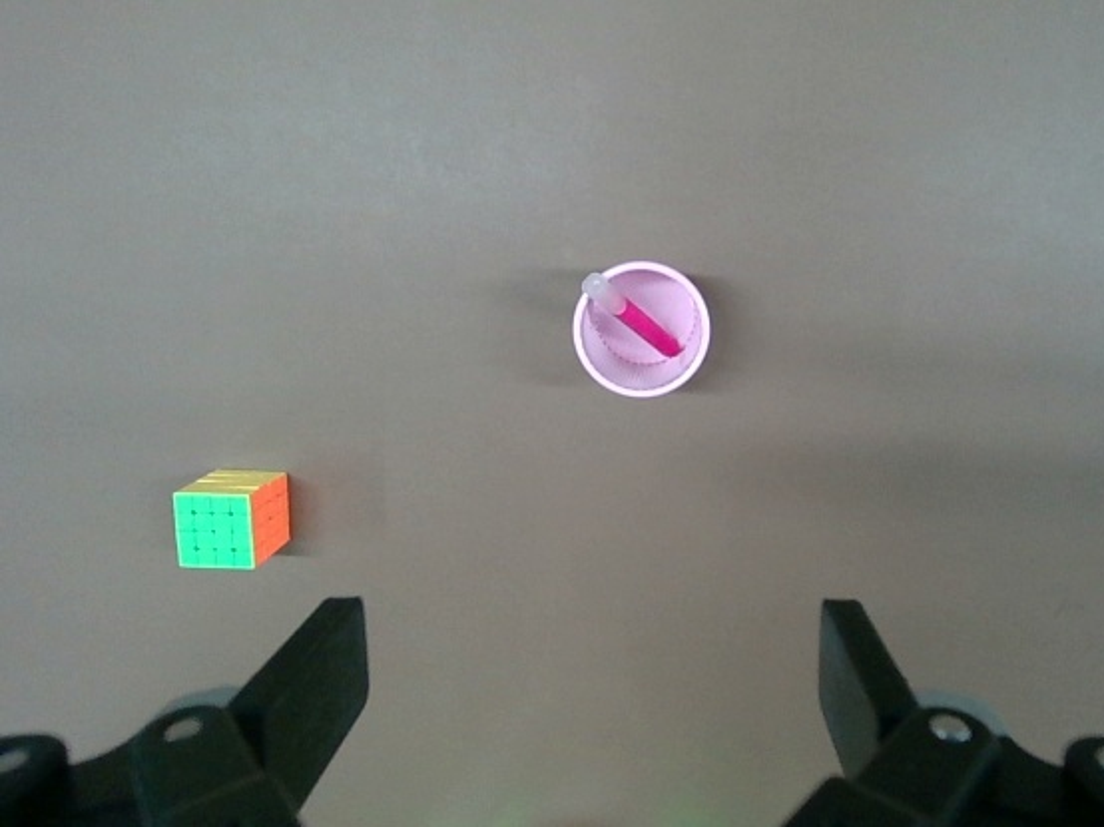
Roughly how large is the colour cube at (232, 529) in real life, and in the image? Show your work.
Real span: about 7.5 cm
Endpoints: (232, 471), (232, 566)
Apparent span = 566 - 471 = 95 px
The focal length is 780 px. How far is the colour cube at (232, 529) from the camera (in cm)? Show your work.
Distance from the camera = focal length * real span / apparent span = 780 * 7.5 / 95 = 61.6 cm
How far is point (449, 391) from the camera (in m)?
0.618
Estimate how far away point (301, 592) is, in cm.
64.8
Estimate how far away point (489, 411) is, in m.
0.620
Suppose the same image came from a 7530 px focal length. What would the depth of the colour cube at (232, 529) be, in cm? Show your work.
Distance from the camera = focal length * real span / apparent span = 7530 * 7.5 / 95 = 594.5 cm
